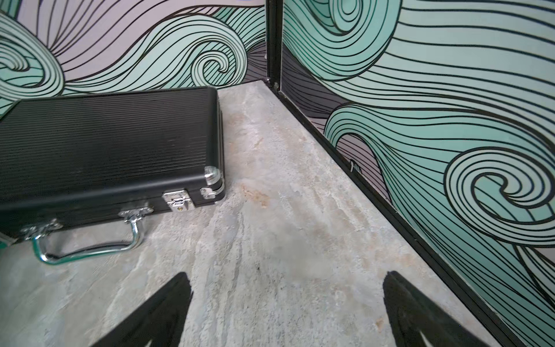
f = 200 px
What side-to-side motion aligns the claw with the black case @ (95, 154)?
Answer: 23 cm to the left.
How far must the jaws travel forward to reach the level of the black case @ (95, 154)?
Answer: About 16 cm.
